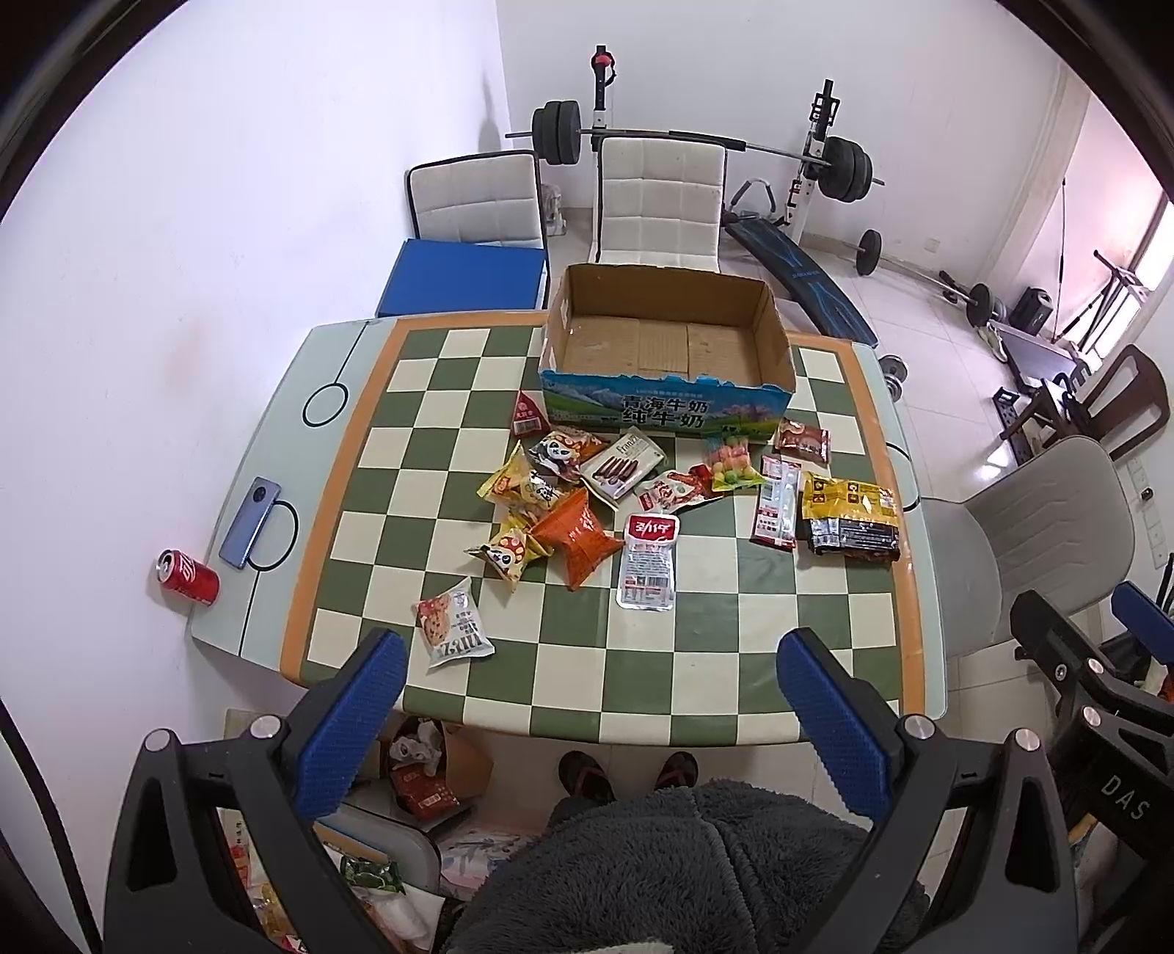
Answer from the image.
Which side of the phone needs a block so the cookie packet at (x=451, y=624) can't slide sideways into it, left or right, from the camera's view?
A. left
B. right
B. right

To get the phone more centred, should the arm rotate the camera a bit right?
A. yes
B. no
B. no

